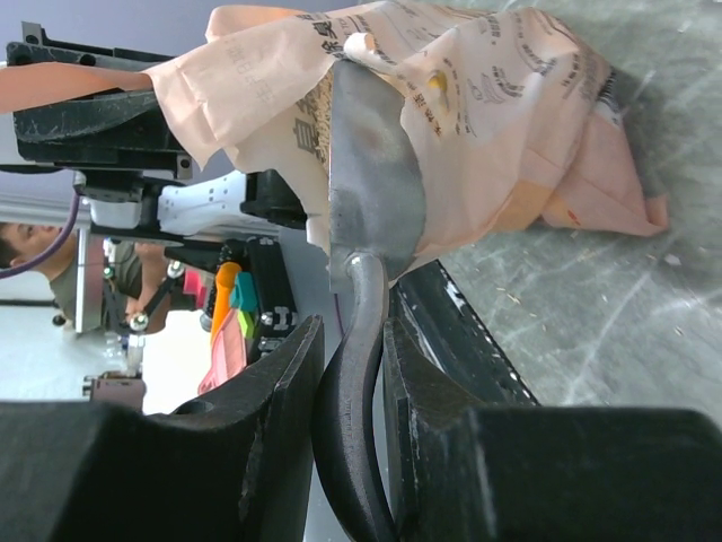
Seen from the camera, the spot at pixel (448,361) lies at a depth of 407 mm.
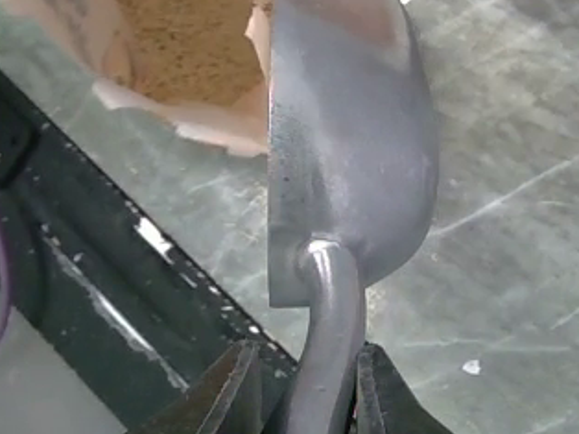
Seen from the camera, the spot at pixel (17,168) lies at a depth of 536 mm.
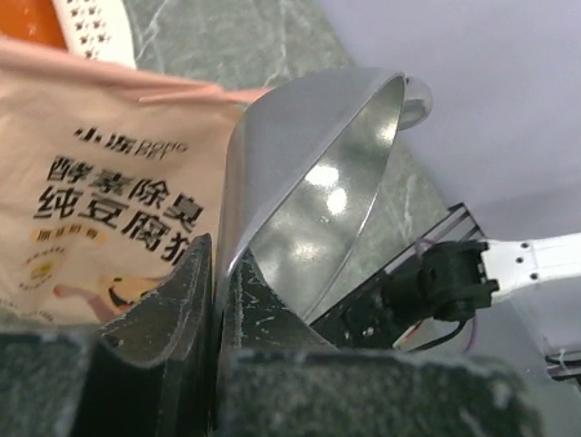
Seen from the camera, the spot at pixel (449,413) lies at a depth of 33 mm.
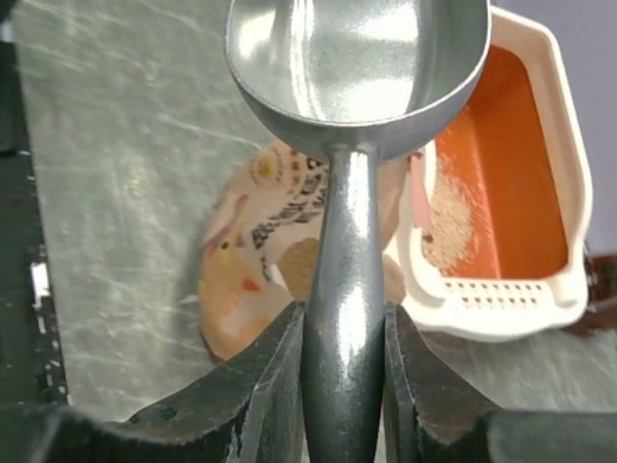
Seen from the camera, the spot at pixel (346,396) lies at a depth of 119 mm.
